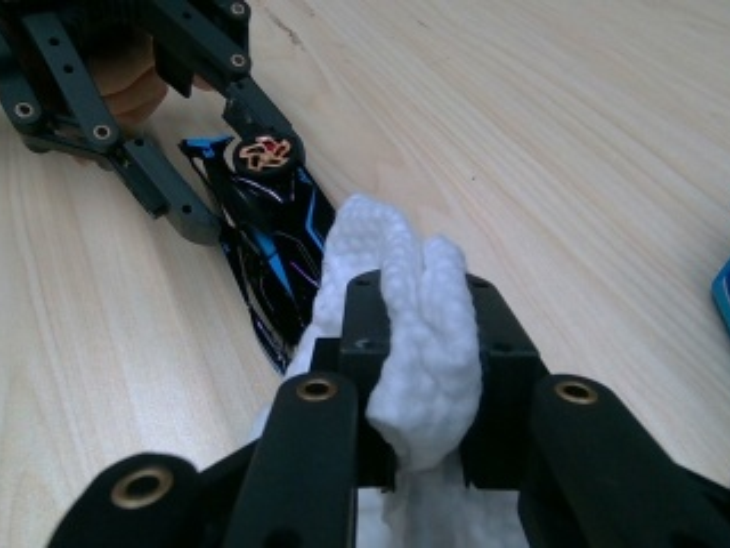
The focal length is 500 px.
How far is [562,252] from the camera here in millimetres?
212

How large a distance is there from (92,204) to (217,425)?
0.456 ft

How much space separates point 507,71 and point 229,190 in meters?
0.209

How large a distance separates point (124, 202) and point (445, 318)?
0.213 metres

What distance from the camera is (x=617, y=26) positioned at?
0.321m

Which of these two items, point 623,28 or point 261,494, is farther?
point 623,28

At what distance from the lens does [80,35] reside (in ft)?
0.589

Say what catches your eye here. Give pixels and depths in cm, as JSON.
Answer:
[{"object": "wipe", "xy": [414, 332], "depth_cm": 7.8}]

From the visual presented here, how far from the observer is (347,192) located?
0.787 feet

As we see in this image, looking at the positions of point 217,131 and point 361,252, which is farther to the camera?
point 217,131

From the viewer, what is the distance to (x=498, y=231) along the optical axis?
22.1 centimetres

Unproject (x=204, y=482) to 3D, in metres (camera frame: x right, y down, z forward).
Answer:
(-0.019, 0.025, 0.059)

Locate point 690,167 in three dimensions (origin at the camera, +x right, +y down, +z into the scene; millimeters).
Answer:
(158, -52, 240)

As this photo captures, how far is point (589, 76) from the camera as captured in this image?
289 millimetres

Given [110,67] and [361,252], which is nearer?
[361,252]

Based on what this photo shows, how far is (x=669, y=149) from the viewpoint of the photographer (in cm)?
24.8

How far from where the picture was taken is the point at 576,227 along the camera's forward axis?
0.722 ft

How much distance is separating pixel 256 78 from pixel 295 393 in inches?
10.91
